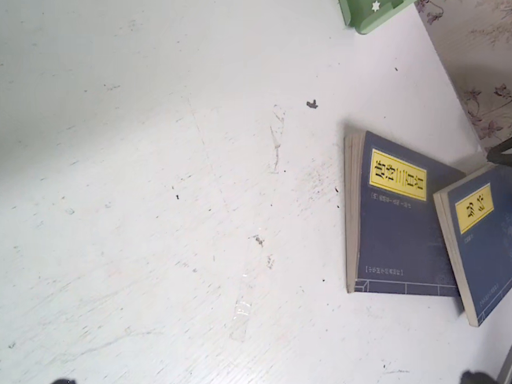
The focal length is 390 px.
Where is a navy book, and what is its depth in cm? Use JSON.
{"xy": [397, 260], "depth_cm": 35.7}
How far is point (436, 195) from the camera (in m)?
0.399
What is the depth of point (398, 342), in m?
0.348
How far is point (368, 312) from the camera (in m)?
0.335
